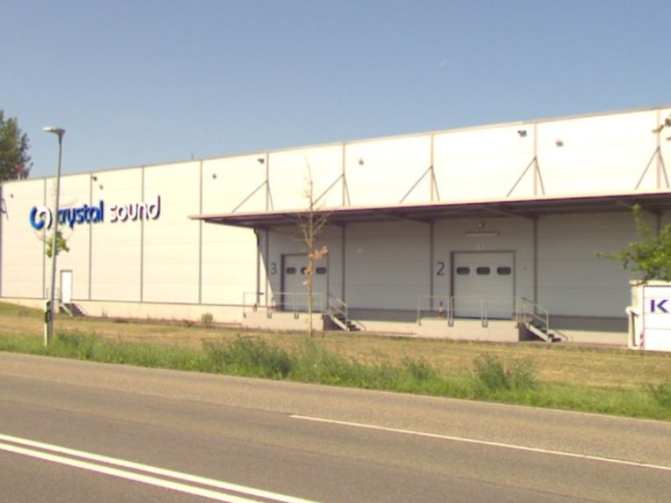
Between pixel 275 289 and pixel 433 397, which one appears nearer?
pixel 433 397

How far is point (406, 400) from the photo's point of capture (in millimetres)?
11657

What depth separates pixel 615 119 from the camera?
1487 inches

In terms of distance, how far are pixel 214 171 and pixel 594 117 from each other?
21.5 metres

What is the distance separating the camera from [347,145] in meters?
45.4

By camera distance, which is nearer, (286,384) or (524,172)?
(286,384)

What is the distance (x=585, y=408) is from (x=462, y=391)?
162cm

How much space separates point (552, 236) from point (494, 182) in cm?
356

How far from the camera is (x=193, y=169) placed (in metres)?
51.2

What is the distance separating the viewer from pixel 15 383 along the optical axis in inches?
460

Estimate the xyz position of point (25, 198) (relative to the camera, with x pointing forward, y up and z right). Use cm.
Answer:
(6047, 368, -2208)

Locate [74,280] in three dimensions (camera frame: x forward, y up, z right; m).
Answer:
(57.10, -1.89, -17.48)

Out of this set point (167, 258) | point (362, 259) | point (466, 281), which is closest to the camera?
point (466, 281)

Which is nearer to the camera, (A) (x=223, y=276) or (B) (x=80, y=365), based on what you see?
(B) (x=80, y=365)

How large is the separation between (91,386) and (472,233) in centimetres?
3072

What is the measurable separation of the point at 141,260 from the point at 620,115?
95.1ft

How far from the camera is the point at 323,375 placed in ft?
43.7

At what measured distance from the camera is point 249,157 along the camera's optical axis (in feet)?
160

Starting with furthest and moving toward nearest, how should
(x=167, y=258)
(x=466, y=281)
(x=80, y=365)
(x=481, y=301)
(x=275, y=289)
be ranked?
(x=167, y=258) > (x=275, y=289) > (x=466, y=281) > (x=481, y=301) > (x=80, y=365)

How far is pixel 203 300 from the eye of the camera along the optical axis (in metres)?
50.4

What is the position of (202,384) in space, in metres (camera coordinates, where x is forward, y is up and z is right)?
(12.88, -1.92, -1.98)

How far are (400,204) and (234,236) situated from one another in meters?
10.7

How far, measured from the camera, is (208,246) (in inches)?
1978
